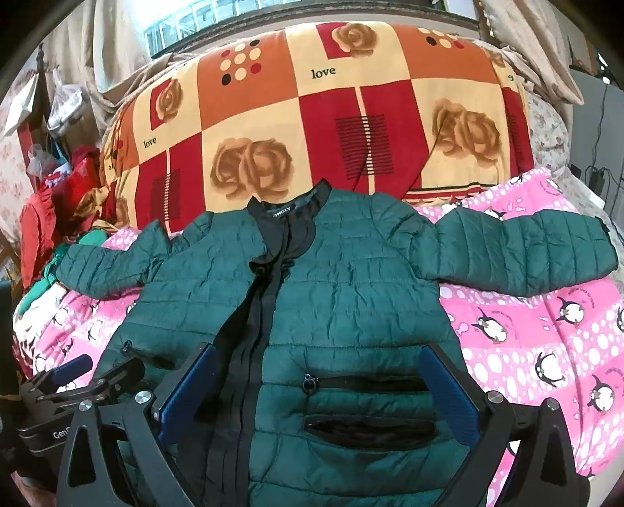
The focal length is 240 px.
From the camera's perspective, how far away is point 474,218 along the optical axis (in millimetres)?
321

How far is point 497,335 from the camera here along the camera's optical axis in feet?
0.74

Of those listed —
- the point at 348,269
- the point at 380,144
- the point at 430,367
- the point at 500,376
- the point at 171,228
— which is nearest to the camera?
the point at 430,367

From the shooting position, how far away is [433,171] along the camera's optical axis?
427 mm

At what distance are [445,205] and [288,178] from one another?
0.33 m

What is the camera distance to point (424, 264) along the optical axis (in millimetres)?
289

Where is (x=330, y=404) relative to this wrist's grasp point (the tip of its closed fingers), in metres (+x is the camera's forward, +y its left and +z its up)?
(0.057, -0.013, -0.073)

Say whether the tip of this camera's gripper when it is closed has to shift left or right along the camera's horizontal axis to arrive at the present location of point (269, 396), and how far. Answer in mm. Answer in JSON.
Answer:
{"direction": "left", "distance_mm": 41}

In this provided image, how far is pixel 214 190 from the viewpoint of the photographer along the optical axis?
0.51 meters

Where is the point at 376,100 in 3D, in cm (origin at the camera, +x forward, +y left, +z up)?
(40.1, -13.2, 37.7)

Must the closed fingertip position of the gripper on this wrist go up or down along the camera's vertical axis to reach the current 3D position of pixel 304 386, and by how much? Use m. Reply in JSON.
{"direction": "down", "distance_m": 0.062}

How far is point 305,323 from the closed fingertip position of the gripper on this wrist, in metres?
0.13

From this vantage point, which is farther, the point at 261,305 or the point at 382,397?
the point at 261,305

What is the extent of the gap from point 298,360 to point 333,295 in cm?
9.3

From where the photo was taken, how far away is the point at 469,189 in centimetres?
41.0

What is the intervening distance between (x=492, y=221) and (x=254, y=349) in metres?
0.42

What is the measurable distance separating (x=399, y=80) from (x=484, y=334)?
1.700 feet

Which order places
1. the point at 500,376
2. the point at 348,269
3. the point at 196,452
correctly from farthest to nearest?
the point at 348,269 → the point at 500,376 → the point at 196,452

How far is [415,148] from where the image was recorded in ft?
1.38

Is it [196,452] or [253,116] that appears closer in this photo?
[196,452]

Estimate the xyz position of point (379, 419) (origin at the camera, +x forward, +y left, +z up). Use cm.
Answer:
(16.8, -5.4, -11.8)

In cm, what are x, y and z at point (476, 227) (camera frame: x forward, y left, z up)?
(30.8, -25.2, 7.7)

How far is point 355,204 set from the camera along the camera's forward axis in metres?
0.42

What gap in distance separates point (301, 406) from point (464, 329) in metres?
0.20

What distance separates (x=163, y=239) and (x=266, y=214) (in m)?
0.21

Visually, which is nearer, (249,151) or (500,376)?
(500,376)

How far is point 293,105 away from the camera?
425 mm
